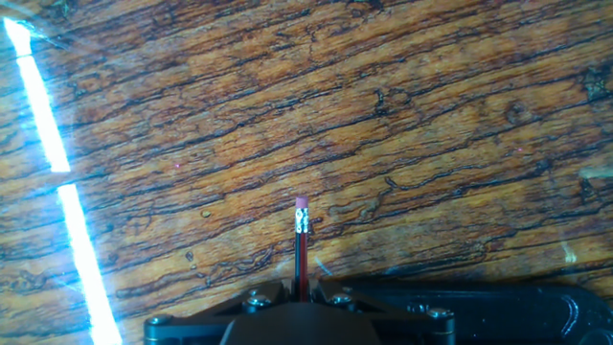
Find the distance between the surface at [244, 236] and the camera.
Close to 12.4 in.
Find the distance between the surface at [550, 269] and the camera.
Close to 12.5 in.
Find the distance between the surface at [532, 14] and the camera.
Close to 12.1 in.
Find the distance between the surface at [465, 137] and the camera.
Close to 12.3 in.
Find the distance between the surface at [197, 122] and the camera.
Close to 12.2 in.
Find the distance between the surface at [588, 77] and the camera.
Close to 12.2 in.
